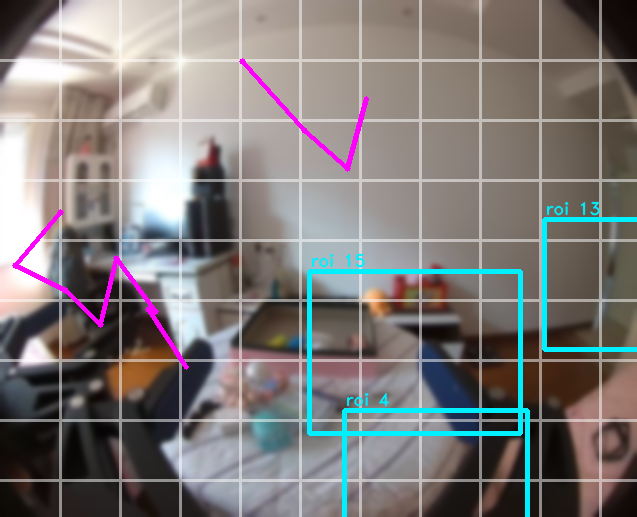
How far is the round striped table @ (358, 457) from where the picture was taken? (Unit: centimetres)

~24.6cm

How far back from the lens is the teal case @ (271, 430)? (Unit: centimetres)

~27.2cm

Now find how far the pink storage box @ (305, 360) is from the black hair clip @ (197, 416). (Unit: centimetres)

~21.3cm

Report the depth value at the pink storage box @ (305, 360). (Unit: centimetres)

~42.3cm

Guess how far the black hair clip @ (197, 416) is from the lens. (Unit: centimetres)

~29.7cm

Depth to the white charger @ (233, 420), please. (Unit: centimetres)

~28.8cm

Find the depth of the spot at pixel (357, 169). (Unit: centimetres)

~148.3cm

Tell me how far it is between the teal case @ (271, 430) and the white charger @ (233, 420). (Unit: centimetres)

~6.0cm

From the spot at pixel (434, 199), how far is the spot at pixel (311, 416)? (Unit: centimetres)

~156.9cm

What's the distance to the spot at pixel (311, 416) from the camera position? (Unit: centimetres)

~29.5cm

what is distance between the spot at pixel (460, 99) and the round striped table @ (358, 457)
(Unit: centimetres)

~207.4cm

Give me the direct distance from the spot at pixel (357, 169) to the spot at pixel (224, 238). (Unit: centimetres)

~98.9cm

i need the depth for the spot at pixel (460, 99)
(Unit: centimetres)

~122.6cm

